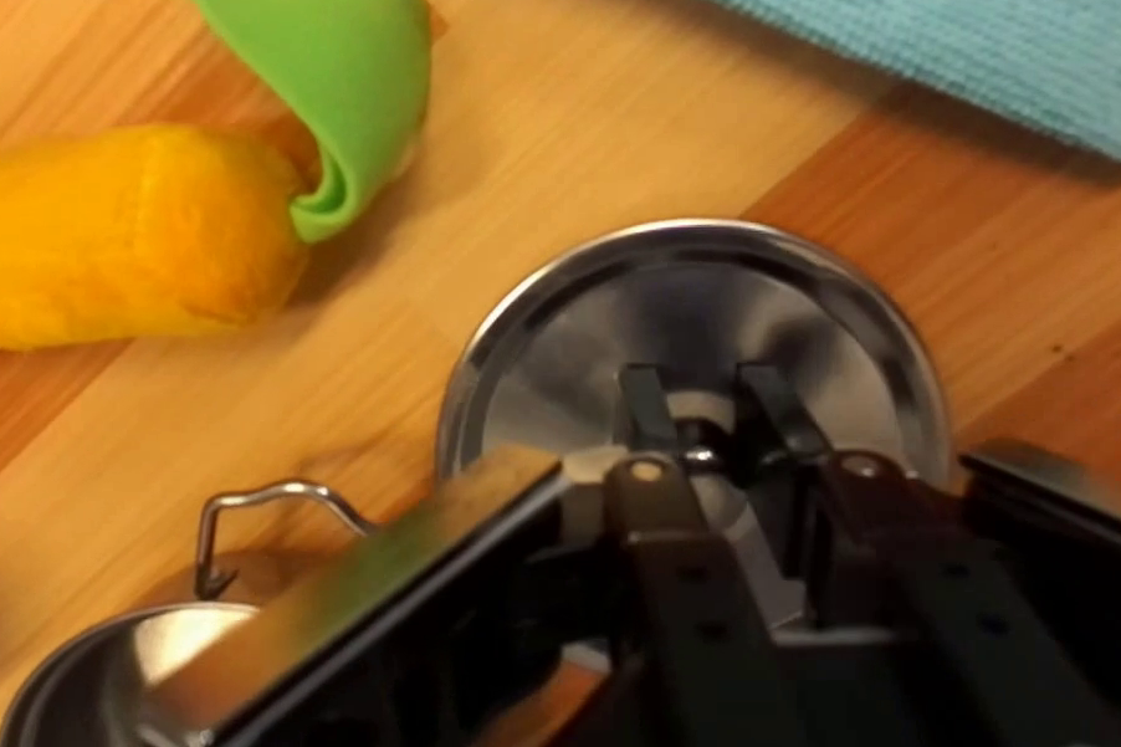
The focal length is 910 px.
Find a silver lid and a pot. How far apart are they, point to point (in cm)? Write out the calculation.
Silver lid: pixel (539, 394), depth ≈ 18.0 cm
Pot: pixel (62, 692), depth ≈ 18.5 cm
Gap in the image plane ≈ 11.4 cm
Depth gap = 18.5 - 18.0 = 0.5 cm
Total distance = √(gap in the image plane² + depth gap²) = √(11.4² + 0.5²) = 11.4 cm
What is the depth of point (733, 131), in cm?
16.4
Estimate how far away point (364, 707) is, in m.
0.094
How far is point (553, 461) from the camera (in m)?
0.129
